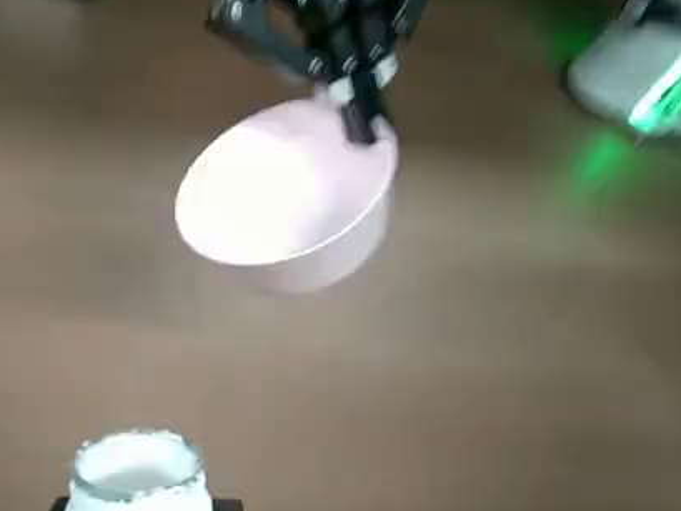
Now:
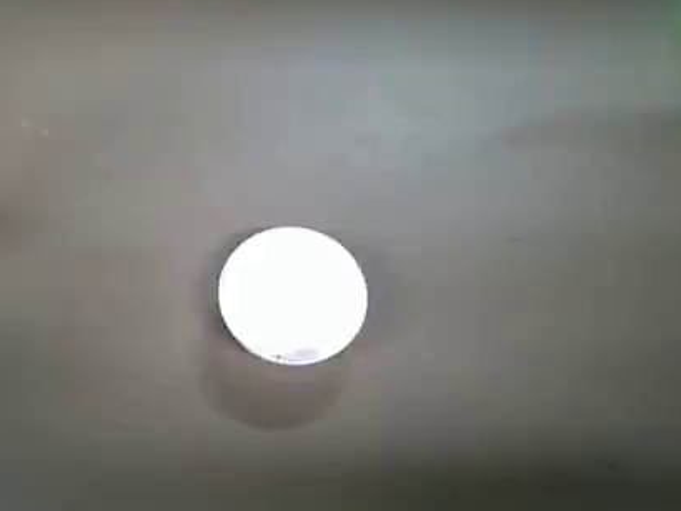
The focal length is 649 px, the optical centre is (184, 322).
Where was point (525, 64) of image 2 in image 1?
[435, 219]
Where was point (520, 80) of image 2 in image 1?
[432, 233]
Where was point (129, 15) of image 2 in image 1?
[61, 144]
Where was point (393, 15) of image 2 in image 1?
hidden
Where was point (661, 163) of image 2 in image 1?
[565, 316]
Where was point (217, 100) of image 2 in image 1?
[144, 227]
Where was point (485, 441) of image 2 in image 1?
out of view
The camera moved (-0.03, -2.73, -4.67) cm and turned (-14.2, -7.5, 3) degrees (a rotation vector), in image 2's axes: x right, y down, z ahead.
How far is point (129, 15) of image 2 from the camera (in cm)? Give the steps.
Same point in image 1: (61, 144)
Lens distortion: small
Without the rotation = (61, 144) rotated by (14.2, 7.5, -3) degrees = (125, -35)
Disparity in y = -35 − 15 = -50 px
Pixels from centre = -35 − 322 = -357 px
Depth = (focal length × move down − pixels from centre × move ahead) / disparity = (649 × (-2.73) − (-357) × (-4.67)) / (-50) = (-1771.77 − 1667.19) / (-50) = -3438.96 / (-50) = 68.8 cm
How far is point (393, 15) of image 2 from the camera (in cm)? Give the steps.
Same point in image 1: hidden, so can't triangulate
Depth ≈ 68.2 cm
